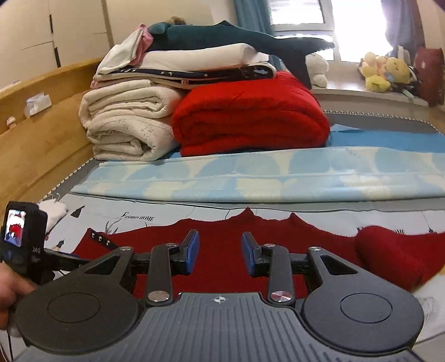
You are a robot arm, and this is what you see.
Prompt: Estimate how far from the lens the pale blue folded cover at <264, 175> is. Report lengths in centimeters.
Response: about 59.4 cm

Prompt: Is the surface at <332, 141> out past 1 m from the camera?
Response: no

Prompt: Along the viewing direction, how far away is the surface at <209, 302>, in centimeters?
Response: about 5.6 cm

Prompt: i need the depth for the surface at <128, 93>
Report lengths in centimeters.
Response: about 78.5 cm

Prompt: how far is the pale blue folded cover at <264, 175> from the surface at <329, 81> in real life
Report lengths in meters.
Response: about 1.035 m

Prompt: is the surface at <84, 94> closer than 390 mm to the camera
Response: no

